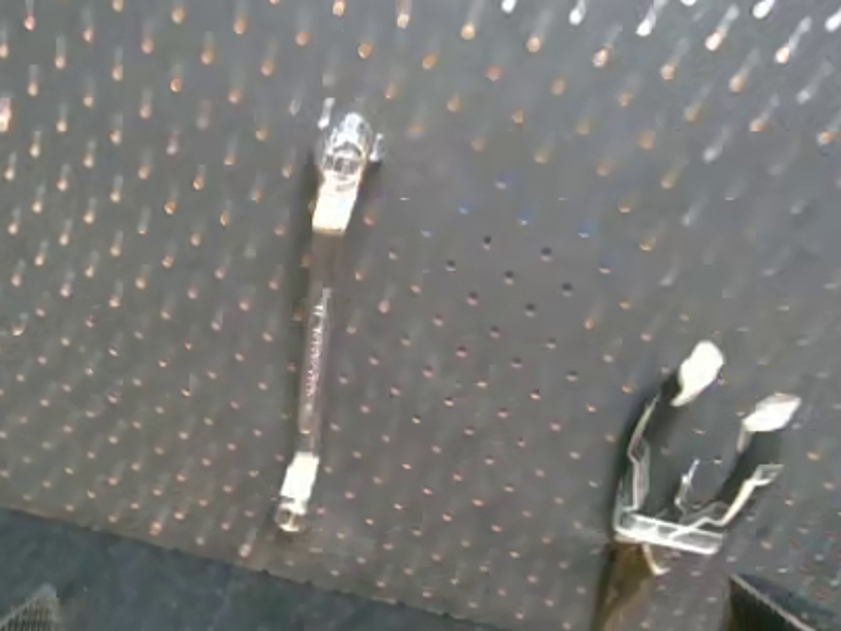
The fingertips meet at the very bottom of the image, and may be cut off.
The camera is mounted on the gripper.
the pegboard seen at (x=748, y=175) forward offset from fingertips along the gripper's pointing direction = 21.3 cm
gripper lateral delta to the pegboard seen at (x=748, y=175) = right 13.5 cm
